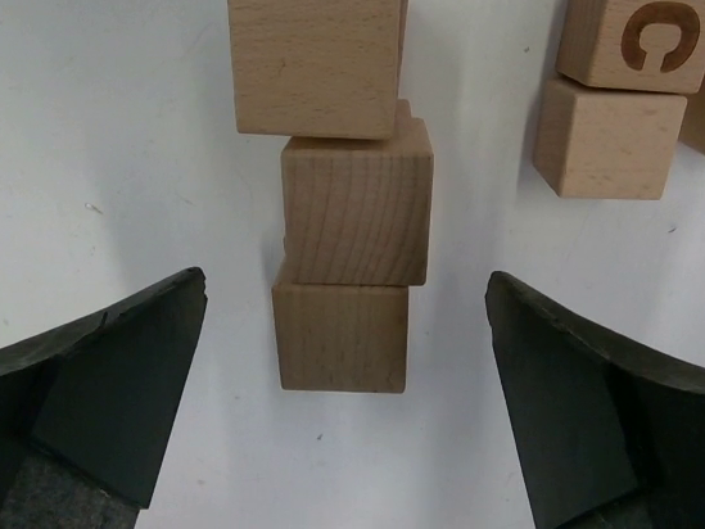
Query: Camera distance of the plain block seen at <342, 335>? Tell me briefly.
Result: Estimated at 4.5 inches.
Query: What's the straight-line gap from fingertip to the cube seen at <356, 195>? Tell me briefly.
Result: My estimate: 2.1 inches.
